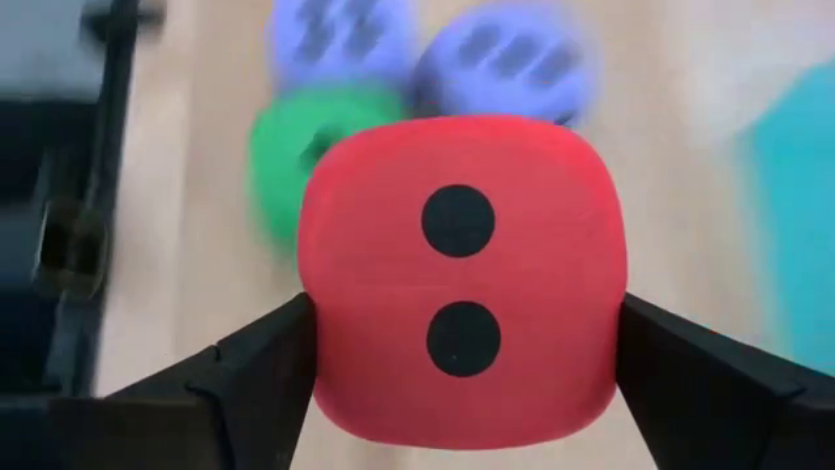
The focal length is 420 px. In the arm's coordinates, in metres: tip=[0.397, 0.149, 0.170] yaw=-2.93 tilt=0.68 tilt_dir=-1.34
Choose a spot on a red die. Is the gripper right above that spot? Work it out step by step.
Red die: pixel (463, 280)
Going straight down, the gripper lands at: (459, 307)
Error right in the picture ~ -0.001 m
Error up in the picture ~ 0.002 m
Picture right, in the arm's axes = (cos(yaw), sin(yaw)) = (cos(-2.93), sin(-2.93)) = (-0.978, -0.210)
Picture up, in the arm's axes = (-sin(yaw), cos(yaw)) = (0.210, -0.978)
Move = error right * picture right + error up * picture up = -0.001 * (-0.978, -0.210) + 0.002 * (0.210, -0.978) = (0.001, -0.002) m
New position = tip + move = (0.397, 0.149) + (0.001, -0.002) = (0.398, 0.147) m
Length of the move = sqrt(0.001**2 + (-0.002)**2) = 0.002 m
Lined up (within 0.02 m)? 0.002 < 0.02, so yes
